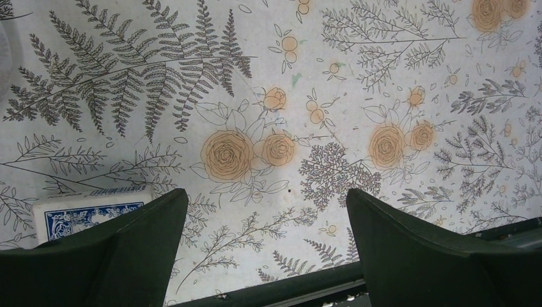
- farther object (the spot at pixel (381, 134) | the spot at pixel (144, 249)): the spot at pixel (381, 134)
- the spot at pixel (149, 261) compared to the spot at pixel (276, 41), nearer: the spot at pixel (149, 261)
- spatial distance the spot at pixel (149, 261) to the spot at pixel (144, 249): 6 millimetres
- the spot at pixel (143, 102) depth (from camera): 187 millimetres
